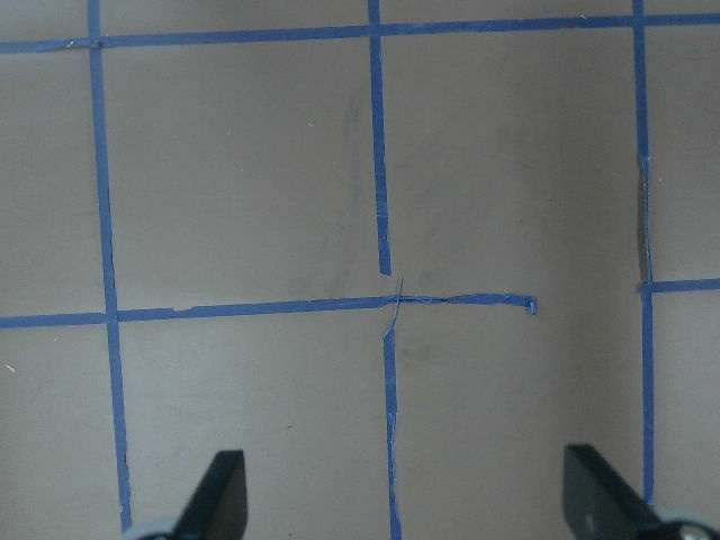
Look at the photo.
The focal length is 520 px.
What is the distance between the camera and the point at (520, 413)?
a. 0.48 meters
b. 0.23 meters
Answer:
a.
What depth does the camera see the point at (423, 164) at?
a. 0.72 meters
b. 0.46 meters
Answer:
b.
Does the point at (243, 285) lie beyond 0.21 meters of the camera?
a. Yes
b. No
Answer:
a.
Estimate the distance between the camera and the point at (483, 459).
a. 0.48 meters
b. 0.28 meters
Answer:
a.
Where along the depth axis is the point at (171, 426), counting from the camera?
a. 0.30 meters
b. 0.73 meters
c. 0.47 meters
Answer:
c.
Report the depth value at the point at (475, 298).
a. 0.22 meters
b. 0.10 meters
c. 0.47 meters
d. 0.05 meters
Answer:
c.
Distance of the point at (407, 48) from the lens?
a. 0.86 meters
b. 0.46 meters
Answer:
b.
